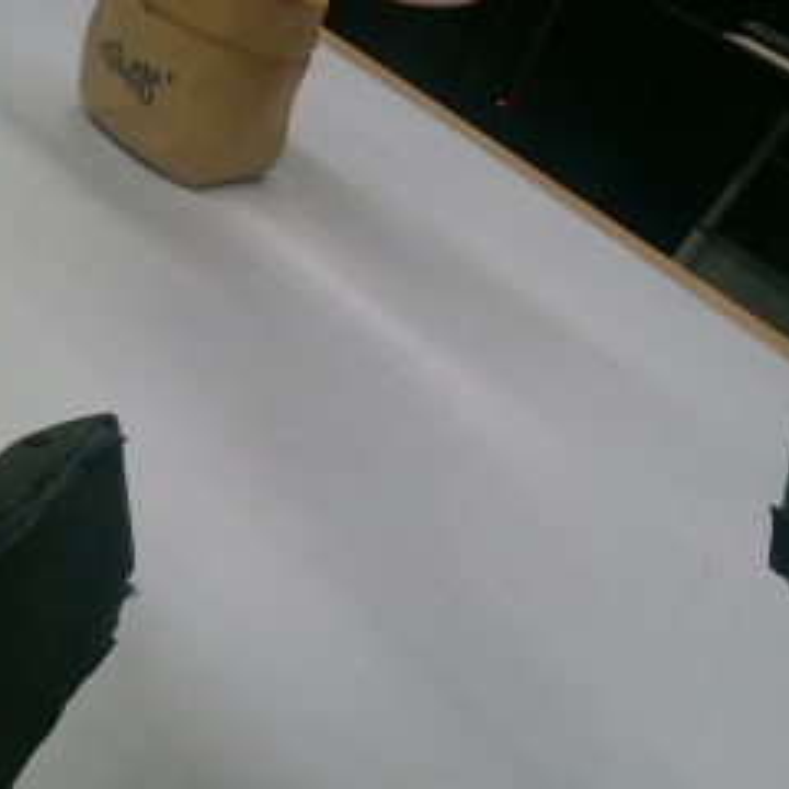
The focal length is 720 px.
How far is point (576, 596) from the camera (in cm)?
19.8
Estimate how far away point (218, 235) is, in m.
0.264
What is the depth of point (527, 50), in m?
1.806
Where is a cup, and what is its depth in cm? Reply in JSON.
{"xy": [195, 80], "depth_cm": 25.2}
